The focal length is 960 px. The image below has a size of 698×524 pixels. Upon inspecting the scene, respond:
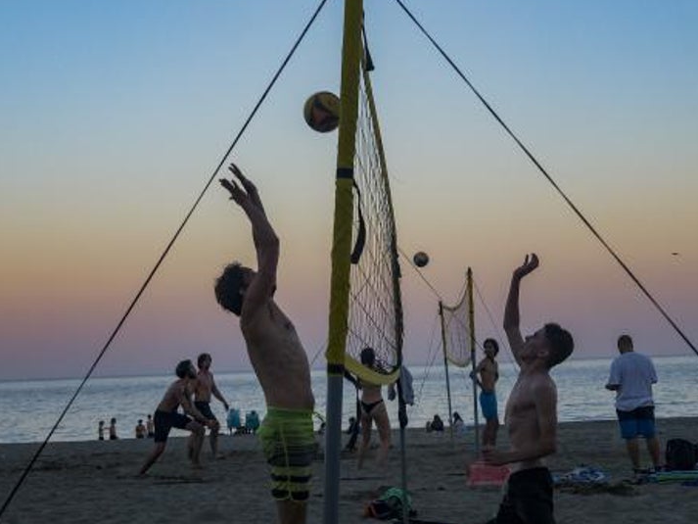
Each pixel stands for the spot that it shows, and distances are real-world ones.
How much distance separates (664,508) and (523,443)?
510cm

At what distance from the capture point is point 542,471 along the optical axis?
4.58 m

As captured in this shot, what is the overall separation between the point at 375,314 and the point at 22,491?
8.92m

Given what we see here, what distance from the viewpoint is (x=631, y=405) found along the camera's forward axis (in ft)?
39.8

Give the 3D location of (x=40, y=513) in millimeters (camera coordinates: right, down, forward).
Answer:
(-3308, 2699, 10190)

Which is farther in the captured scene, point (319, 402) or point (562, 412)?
point (319, 402)

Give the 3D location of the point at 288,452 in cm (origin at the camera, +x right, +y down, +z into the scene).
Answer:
(-29, 90, 451)

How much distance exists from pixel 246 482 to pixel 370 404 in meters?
2.12

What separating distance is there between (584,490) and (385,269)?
586cm

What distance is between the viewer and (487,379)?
49.7 feet

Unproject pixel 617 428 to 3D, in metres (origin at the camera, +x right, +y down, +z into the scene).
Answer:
(6.38, 3.96, 22.86)

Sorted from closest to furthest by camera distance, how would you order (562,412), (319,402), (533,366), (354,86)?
(354,86)
(533,366)
(562,412)
(319,402)

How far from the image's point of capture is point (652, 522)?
8.26 m

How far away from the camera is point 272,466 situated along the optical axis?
4.58m

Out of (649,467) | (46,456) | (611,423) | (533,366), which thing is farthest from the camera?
(611,423)

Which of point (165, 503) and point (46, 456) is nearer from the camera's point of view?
point (165, 503)

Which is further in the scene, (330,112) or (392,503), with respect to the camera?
(392,503)

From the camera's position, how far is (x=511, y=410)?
472 cm

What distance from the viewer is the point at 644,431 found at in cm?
1212

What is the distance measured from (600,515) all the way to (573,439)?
1077cm

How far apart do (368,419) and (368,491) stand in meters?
2.58

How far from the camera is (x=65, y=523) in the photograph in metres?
9.45

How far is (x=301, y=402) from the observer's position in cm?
461
